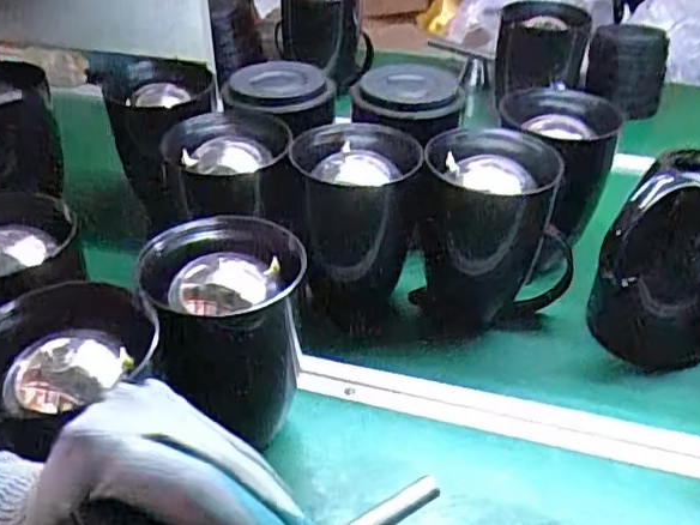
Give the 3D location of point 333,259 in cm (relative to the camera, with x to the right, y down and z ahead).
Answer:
(-1.7, -0.3, 74.7)

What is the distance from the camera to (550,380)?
750mm

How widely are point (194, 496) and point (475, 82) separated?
1.174 metres

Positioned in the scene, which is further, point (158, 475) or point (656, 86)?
point (656, 86)

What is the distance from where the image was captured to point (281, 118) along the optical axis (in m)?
0.761

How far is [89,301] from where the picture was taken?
50.2 cm

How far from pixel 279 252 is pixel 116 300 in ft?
0.479

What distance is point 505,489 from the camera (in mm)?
604

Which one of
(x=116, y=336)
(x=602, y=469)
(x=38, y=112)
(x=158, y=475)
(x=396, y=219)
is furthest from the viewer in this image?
(x=38, y=112)

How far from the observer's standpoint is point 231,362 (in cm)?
51.9

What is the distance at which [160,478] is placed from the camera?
229mm

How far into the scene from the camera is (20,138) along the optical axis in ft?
2.789

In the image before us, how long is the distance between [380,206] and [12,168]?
0.491m

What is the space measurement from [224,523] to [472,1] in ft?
6.521

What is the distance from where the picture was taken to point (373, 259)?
2.447 feet

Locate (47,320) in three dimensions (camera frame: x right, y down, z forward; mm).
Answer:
(-218, 42, 502)

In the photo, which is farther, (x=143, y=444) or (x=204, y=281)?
(x=204, y=281)

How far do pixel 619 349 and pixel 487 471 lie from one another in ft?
0.727

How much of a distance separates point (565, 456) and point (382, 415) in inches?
6.73

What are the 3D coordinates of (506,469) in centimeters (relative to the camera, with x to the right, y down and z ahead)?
(13.9, 18.3, 62.5)

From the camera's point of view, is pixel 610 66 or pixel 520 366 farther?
pixel 610 66

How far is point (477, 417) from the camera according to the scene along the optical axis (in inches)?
26.30

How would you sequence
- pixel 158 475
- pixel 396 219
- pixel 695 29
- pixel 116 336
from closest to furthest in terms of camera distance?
1. pixel 158 475
2. pixel 116 336
3. pixel 396 219
4. pixel 695 29
